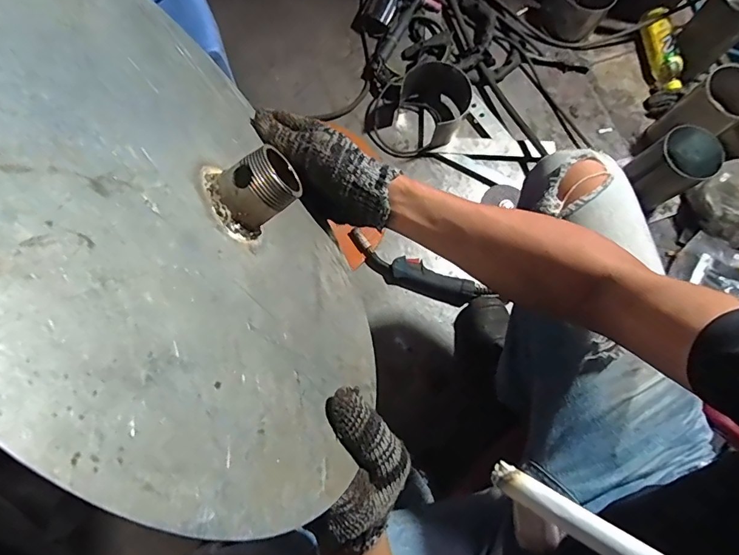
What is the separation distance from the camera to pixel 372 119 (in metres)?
1.014

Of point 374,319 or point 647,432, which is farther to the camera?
point 374,319

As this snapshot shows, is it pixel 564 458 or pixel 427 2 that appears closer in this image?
pixel 564 458

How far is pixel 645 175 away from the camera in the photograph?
92.4cm

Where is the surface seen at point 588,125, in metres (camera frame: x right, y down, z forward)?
(0.515, -0.359, 1.028)

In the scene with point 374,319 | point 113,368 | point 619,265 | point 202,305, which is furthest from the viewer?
point 374,319

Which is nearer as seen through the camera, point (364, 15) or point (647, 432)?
point (647, 432)

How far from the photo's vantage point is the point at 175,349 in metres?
0.197

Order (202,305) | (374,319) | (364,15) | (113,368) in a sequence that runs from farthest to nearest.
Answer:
(364,15) → (374,319) → (202,305) → (113,368)

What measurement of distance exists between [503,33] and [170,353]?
1155mm

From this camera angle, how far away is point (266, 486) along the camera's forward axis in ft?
0.700

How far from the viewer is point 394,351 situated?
930 mm

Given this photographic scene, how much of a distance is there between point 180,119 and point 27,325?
7.57 inches

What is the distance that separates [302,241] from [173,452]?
0.233 m

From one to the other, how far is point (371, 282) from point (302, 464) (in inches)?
27.47

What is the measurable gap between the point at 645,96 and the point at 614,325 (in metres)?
0.931

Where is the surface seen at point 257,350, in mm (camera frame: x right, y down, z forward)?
(-65, 42, 252)

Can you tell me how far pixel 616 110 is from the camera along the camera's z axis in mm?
1035

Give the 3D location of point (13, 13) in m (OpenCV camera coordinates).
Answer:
(-0.165, -0.123, 0.202)

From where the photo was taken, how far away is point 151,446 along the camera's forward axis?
167 mm

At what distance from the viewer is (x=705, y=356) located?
0.303 m

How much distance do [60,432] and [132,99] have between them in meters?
0.196

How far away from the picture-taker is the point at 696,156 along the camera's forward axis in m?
0.870
